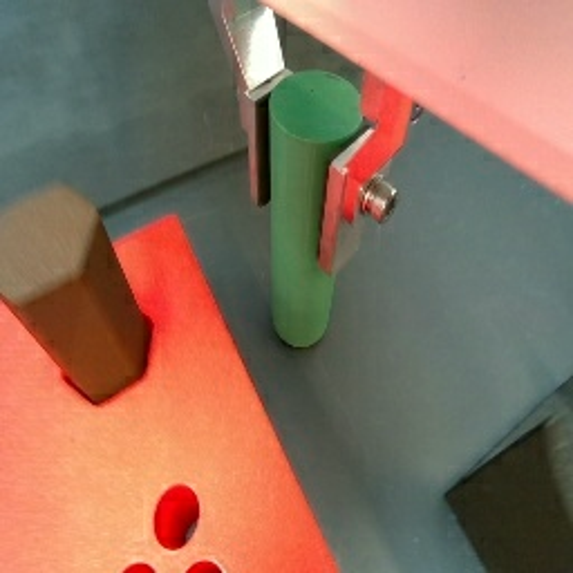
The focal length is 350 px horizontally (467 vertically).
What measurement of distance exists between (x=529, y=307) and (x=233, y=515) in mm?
199

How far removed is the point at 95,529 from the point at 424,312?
18.1cm

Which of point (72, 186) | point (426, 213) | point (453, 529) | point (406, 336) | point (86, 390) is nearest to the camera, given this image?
point (86, 390)

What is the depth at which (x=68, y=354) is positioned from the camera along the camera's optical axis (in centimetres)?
10.9

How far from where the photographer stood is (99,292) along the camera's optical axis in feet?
0.342

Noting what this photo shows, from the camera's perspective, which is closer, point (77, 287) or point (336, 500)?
point (77, 287)

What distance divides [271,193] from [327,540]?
11.6 centimetres

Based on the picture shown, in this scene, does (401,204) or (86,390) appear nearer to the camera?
(86,390)

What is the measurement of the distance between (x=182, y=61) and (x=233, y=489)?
210 mm

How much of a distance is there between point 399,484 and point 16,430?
160 millimetres

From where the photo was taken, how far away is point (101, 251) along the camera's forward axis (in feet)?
0.345

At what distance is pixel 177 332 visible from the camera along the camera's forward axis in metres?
0.143

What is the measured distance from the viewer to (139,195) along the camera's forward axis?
241mm

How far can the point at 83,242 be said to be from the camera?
9.8cm

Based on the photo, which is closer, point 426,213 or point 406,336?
point 406,336

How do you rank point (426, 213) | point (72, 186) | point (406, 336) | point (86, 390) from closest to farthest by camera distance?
point (86, 390) → point (406, 336) → point (72, 186) → point (426, 213)

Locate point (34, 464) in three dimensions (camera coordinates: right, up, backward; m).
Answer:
(-0.084, -0.045, -0.119)

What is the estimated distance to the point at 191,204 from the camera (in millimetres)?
244

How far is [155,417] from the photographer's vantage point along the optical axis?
0.127m

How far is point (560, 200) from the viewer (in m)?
0.253

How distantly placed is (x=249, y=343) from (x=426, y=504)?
0.348 ft

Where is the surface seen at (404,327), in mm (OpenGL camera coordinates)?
(72, -17, -203)

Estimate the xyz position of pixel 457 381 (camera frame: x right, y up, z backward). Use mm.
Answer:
(97, -38, -189)
